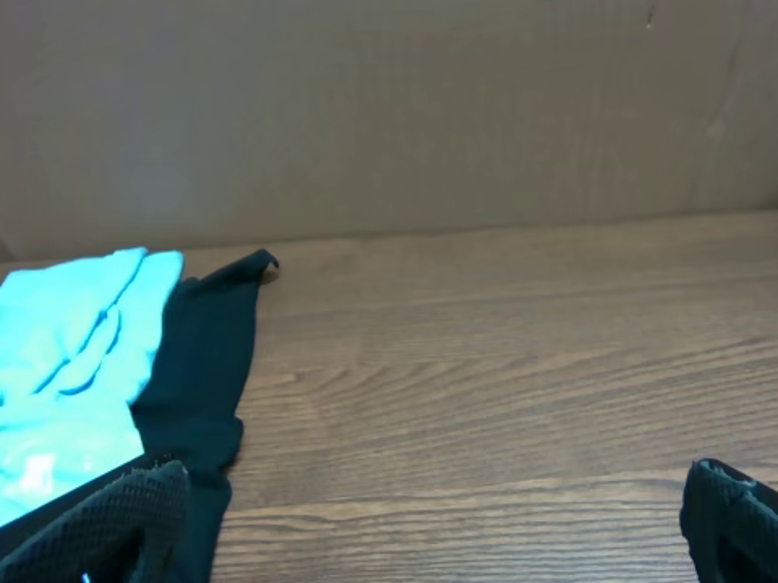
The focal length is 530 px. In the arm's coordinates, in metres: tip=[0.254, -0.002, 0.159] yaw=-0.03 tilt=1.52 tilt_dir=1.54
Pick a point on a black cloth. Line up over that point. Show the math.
Black cloth: at (183, 410)
Where the gripper would land: below the picture
Gap right in the picture ≈ -0.174 m
Gap up in the picture ≈ 0.203 m
Picture right, in the arm's axes = (cos(yaw), sin(yaw)) = (cos(-0.03), sin(-0.03)) = (1.000, -0.030)
Picture up, in the arm's axes = (-sin(yaw), cos(yaw)) = (0.030, 1.000)
Move = gap right · picture right + gap up · picture up = -0.174 · (1.000, -0.030) + 0.203 · (0.030, 1.000) = (-0.168, 0.208) m
Goal = tip + move = (0.254, -0.002) + (-0.168, 0.208) = (0.086, 0.206) m
Distance to move = √((-0.168)² + 0.208²) = 0.267 m
Lined up to begin with (within 0.02 m)? 0.267 ≥ 0.02, so no
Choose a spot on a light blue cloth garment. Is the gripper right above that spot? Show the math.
Light blue cloth garment: at (25, 428)
Where the gripper would land: below the picture
Gap right in the picture ≈ -0.249 m
Gap up in the picture ≈ 0.166 m
Picture right, in the arm's axes = (cos(yaw), sin(yaw)) = (cos(-0.03), sin(-0.03)) = (1.000, -0.030)
Picture up, in the arm's axes = (-sin(yaw), cos(yaw)) = (0.030, 1.000)
Move = gap right · picture right + gap up · picture up = -0.249 · (1.000, -0.030) + 0.166 · (0.030, 1.000) = (-0.244, 0.173) m
Goal = tip + move = (0.254, -0.002) + (-0.244, 0.173) = (0.010, 0.171) m
Distance to move = √((-0.244)² + 0.173²) = 0.299 m
Lined up (within 0.02 m)? 0.299 ≥ 0.02, so no
